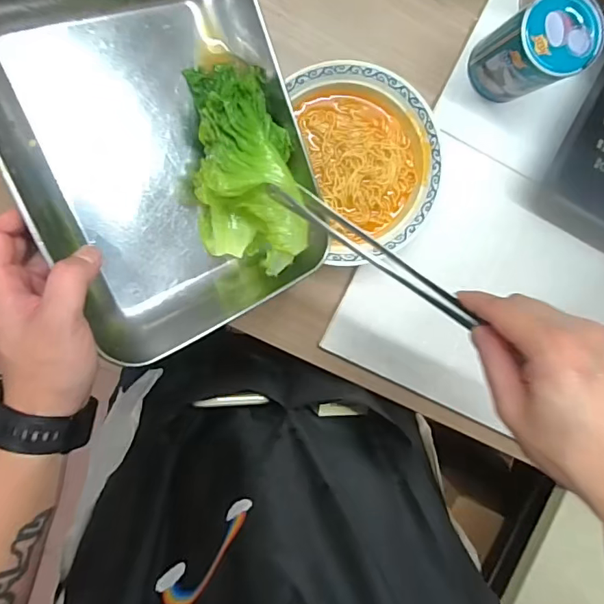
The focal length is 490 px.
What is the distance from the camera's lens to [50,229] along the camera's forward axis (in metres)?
0.310

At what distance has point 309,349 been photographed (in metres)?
0.543

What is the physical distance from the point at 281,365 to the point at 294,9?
415 millimetres

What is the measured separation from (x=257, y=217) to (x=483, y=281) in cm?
29.3

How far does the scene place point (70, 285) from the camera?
0.292 meters

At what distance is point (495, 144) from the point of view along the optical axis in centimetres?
51.0

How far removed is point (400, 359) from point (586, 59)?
33.0 cm

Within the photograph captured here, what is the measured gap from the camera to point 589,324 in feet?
0.888

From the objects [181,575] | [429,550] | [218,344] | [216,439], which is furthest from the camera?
[218,344]

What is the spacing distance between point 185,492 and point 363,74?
37.4 cm

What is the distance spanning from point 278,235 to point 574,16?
31.9 centimetres

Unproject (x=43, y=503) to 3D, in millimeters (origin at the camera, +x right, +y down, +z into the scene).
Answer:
(-160, 122, 326)

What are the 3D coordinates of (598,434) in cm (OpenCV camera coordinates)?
(14.9, 6.5, 25.4)

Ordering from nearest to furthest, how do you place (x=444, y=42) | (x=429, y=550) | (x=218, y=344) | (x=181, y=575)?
1. (x=181, y=575)
2. (x=429, y=550)
3. (x=444, y=42)
4. (x=218, y=344)

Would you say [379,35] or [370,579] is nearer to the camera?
[370,579]

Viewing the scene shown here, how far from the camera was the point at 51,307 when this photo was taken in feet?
0.947

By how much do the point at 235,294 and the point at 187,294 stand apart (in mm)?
42

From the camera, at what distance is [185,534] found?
32.2cm

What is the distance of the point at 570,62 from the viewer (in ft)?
1.288

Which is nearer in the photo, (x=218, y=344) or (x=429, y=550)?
(x=429, y=550)

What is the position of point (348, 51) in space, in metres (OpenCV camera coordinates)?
(0.052, -0.278, 0.506)

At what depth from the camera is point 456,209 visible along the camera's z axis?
531 mm

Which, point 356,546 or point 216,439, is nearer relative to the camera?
point 356,546
